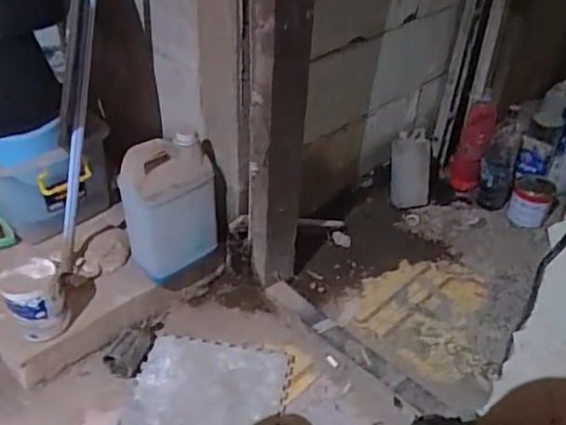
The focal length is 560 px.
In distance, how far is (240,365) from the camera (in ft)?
3.822

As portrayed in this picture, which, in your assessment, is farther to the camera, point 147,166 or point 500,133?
point 500,133

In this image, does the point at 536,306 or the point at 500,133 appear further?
the point at 500,133

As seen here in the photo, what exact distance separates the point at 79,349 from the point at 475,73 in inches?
47.50

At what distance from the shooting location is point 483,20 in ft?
4.673

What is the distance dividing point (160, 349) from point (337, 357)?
0.375 m

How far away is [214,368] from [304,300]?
269 millimetres

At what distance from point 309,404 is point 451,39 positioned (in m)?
0.951

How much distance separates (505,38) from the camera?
1465mm

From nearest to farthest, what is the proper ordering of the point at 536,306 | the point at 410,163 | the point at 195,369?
the point at 536,306, the point at 195,369, the point at 410,163

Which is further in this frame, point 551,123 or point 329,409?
point 551,123

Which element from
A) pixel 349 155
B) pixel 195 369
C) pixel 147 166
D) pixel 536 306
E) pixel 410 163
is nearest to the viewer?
pixel 536 306

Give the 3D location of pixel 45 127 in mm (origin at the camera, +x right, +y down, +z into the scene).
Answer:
(-494, -177, 1166)

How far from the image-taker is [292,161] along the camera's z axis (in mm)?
1086

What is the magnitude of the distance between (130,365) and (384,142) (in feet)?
2.792

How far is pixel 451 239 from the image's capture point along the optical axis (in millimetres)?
1491

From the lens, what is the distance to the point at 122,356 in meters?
1.122

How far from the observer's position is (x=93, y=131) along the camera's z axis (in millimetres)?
1232

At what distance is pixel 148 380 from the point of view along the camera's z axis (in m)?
1.124

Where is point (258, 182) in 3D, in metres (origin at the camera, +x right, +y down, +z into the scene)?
(-0.050, -0.061, 1.137)

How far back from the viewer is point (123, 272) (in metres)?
1.219

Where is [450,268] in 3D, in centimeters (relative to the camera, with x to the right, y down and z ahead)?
(41.4, 13.9, 139.1)

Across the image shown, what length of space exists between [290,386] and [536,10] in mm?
1045
